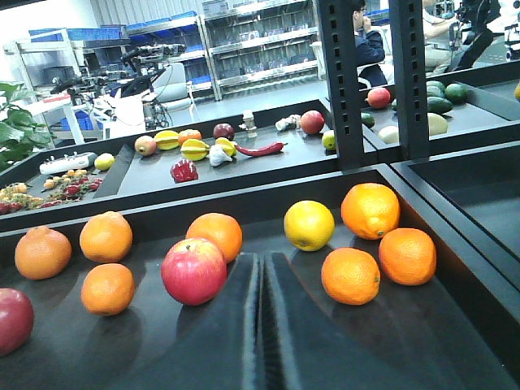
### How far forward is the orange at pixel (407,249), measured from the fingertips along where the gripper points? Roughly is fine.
14in forward.

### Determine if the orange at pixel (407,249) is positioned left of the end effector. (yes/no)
No.

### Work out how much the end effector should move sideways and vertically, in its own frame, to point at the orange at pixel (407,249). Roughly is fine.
8in right, then 8in down.

